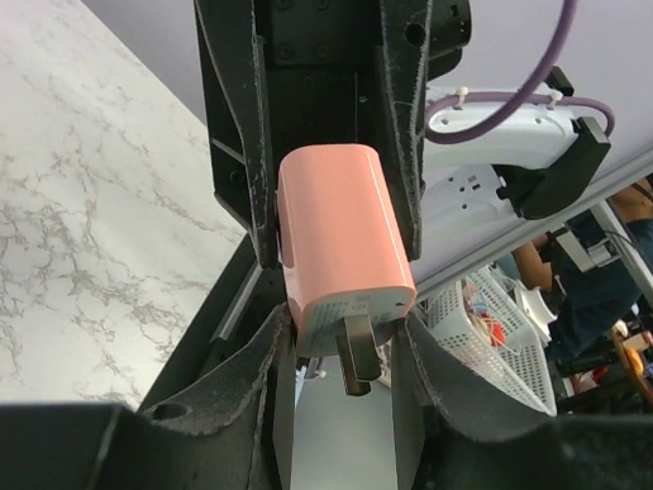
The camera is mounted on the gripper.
What is the distance between the camera and the spot at pixel column 246, row 415, in millimeters? A rough figure will do. Roughly 69mm.
If you stretched a string from the spot at pixel column 349, row 269 straight to the spot at pixel column 386, row 101, how long would it be, in millimeters? A rough figure will do. Roughly 77mm.
Distance from camera: which is greater, the spot at pixel column 386, row 329 or the spot at pixel column 633, row 74? The spot at pixel column 633, row 74.
Using depth, how far is the spot at pixel column 376, row 215 from the spot at pixel column 246, row 415, in millimeters? A rough figure will do. Roughly 60mm.
